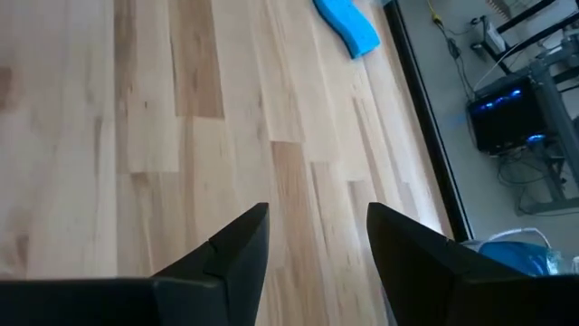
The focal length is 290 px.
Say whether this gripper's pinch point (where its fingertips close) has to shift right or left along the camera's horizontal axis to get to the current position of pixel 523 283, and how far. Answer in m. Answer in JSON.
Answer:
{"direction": "right", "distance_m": 0.023}

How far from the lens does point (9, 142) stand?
17.9 cm

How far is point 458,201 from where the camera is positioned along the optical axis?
419 millimetres

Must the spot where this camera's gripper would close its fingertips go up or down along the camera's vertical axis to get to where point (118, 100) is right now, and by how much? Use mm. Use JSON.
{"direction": "up", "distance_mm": 67}

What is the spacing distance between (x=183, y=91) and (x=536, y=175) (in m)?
3.292

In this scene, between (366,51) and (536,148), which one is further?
(536,148)

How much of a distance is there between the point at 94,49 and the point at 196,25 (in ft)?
0.315

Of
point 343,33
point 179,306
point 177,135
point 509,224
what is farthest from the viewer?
point 509,224

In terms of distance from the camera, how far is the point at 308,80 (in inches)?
13.66

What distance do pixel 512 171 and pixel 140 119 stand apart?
3314 mm

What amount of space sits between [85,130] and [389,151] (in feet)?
1.088

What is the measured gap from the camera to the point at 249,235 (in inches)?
3.02

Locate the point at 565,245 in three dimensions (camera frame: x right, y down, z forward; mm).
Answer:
(2635, 803, 2819)

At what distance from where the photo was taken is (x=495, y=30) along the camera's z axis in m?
3.359

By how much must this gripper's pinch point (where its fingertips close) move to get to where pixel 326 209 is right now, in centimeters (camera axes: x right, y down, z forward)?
(2.1, 2.9, 19.0)

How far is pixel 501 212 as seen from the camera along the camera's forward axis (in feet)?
7.907

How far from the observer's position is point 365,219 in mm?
326

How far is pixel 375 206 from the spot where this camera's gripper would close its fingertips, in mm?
20

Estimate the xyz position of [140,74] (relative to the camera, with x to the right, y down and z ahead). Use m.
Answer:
(-0.127, -0.073, 0.238)

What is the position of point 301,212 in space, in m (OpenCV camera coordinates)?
(0.006, 0.047, 0.283)

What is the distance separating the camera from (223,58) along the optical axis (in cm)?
29.0

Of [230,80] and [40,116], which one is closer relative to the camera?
[40,116]

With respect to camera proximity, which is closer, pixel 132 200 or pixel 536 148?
pixel 132 200

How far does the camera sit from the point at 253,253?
0.079 meters

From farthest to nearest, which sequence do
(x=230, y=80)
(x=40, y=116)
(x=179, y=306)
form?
(x=230, y=80)
(x=40, y=116)
(x=179, y=306)

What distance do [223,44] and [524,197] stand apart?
322.3 cm

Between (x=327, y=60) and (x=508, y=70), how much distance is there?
3.866 metres
